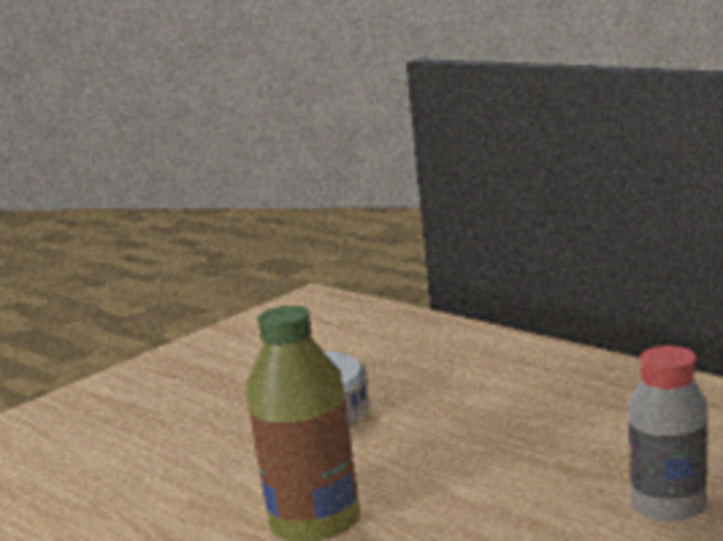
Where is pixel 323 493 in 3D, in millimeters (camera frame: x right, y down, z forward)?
(-23, 131, 674)

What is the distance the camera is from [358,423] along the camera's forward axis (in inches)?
32.70

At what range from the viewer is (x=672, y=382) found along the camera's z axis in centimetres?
63.7

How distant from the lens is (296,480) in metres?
0.67

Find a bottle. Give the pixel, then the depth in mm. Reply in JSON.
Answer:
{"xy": [301, 431], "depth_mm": 660}

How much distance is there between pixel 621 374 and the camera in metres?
0.86

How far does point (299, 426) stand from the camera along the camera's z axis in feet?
2.16

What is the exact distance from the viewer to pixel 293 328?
0.66 m

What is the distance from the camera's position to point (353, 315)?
3.425 ft

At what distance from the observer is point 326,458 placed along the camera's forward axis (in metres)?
0.67
